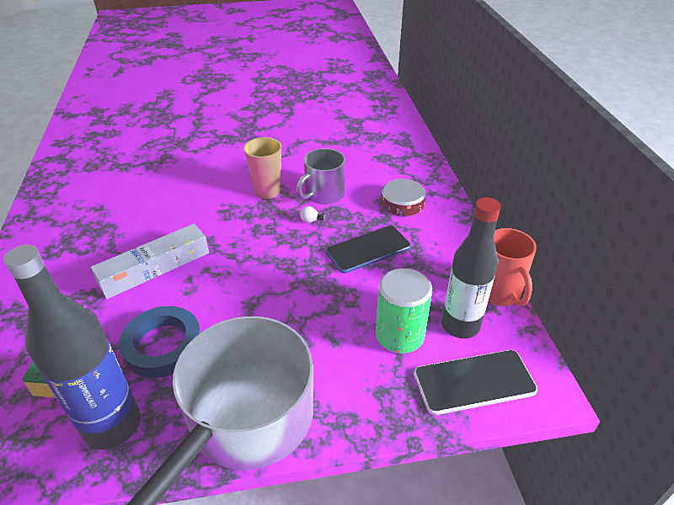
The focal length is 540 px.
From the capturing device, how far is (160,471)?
1.824ft

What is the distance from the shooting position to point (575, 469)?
120.2cm

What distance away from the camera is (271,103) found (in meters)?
1.378

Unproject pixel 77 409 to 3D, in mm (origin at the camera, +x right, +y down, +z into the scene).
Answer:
(-300, 181, 625)

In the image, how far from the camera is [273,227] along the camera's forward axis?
1014 millimetres

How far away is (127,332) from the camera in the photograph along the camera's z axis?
799 millimetres

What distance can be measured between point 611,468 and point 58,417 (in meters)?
0.996

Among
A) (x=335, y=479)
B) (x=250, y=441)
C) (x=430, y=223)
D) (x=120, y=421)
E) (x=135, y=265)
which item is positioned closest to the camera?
(x=250, y=441)

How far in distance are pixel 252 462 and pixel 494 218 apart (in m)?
0.424

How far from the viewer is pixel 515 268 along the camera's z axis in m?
0.810

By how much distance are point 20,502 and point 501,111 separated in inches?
49.15

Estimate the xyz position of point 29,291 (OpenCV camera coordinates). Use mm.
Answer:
(-299, 38, 526)

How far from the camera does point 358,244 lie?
0.965 m

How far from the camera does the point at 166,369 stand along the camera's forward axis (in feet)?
2.494

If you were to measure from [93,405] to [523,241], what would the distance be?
0.646 metres

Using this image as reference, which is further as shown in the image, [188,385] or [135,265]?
[135,265]

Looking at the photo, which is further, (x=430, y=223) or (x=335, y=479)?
(x=335, y=479)
